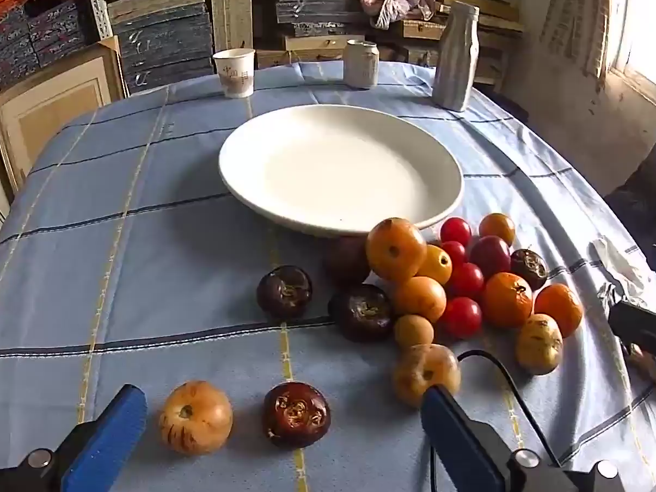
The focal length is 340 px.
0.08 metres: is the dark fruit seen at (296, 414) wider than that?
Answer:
No.
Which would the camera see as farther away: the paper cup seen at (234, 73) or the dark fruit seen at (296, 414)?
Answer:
The paper cup.
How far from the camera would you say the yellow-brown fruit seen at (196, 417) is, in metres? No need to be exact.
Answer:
0.18 metres.
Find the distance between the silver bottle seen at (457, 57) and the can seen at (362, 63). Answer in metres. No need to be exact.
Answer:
0.17 metres.
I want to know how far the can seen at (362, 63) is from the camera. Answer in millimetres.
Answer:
476 millimetres.
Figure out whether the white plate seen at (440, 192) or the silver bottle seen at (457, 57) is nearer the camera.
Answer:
The white plate.
